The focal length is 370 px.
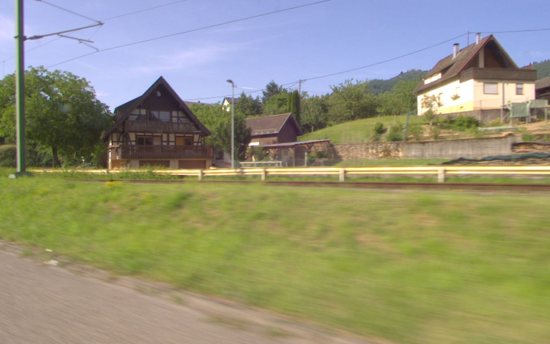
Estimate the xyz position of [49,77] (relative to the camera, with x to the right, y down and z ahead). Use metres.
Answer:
(-27.03, -10.98, 45.30)

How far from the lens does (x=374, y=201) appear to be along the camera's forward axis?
245 inches

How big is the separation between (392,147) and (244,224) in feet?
97.6

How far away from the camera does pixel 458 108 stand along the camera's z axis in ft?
127

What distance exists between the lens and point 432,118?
36.6 meters

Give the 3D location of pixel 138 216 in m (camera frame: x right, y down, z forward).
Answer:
(-2.89, 0.91, 7.97)

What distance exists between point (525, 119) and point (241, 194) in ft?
127

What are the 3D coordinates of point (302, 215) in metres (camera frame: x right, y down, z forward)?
(0.48, 0.72, 6.32)

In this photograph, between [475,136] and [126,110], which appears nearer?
[475,136]

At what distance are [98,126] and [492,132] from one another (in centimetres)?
4324

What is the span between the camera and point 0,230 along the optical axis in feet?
25.7

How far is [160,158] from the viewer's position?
36087mm

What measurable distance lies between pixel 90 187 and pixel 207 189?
4164 mm

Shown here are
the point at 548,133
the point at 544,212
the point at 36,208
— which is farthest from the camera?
the point at 548,133

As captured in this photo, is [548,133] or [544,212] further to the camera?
[548,133]

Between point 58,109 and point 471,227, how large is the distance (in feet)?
164

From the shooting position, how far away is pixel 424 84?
55.7m

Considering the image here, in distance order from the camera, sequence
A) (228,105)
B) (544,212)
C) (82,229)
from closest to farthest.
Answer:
(544,212)
(82,229)
(228,105)

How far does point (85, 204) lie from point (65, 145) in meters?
43.2

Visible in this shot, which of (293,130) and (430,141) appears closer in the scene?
(430,141)

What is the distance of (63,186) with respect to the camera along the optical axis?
11336 millimetres

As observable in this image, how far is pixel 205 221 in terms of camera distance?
7118 mm

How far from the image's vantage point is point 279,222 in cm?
641
